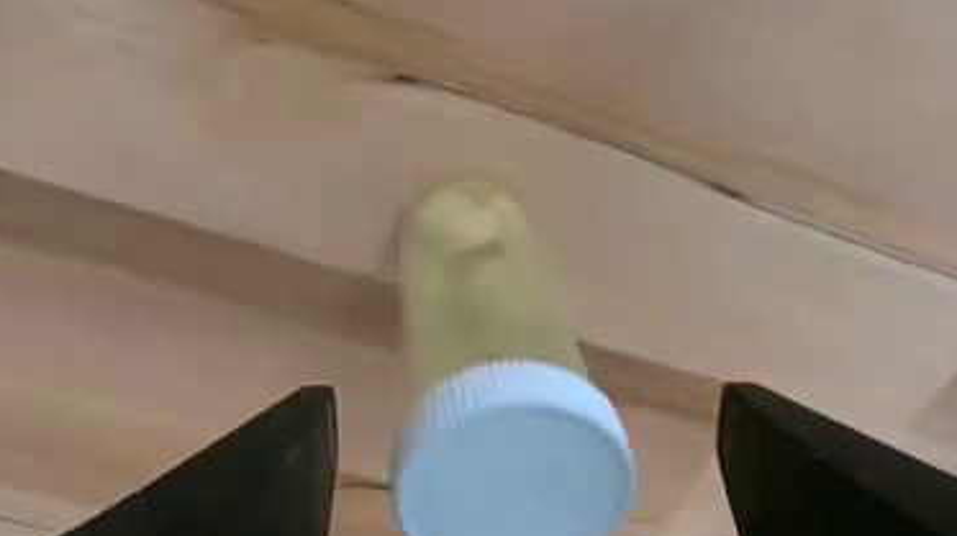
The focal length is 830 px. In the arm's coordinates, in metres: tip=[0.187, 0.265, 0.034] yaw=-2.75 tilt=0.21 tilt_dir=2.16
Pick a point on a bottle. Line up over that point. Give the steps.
Bottle: at (483, 326)
Where the gripper would land: (541, 414)
Gap right in the picture ~ -0.009 m
Gap up in the picture ~ 0.016 m
Picture right, in the arm's axes = (cos(yaw), sin(yaw)) = (cos(-2.75), sin(-2.75)) = (-0.924, -0.382)
Picture up, in the arm's axes = (-sin(yaw), cos(yaw)) = (0.382, -0.924)
Move = gap right * picture right + gap up * picture up = -0.009 * (-0.924, -0.382) + 0.016 * (0.382, -0.924) = (0.014, -0.011) m
Goal = tip + move = (0.187, 0.265) + (0.014, -0.011) = (0.201, 0.254) m
Distance to move = sqrt(0.014**2 + (-0.011)**2) = 0.018 m
Lined up already (within 0.02 m)? 0.018 < 0.02, so yes
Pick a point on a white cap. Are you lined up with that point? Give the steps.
White cap: at (516, 473)
Where the gripper would land: (541, 414)
Gap right in the picture ~ -0.006 m
Gap up in the picture ~ 0.009 m (measured parallel to the ground, though from here the point appears below the landing spot)
Picture right, in the arm's axes = (cos(yaw), sin(yaw)) = (cos(-2.75), sin(-2.75)) = (-0.924, -0.382)
Picture up, in the arm's axes = (-sin(yaw), cos(yaw)) = (0.382, -0.924)
Move = gap right * picture right + gap up * picture up = -0.006 * (-0.924, -0.382) + 0.009 * (0.382, -0.924) = (0.009, -0.006) m
Goal = tip + move = (0.187, 0.265) + (0.009, -0.006) = (0.196, 0.259) m
Distance to move = sqrt(0.009**2 + (-0.006)**2) = 0.011 m
Lined up (within 0.02 m)? 0.011 < 0.02, so yes
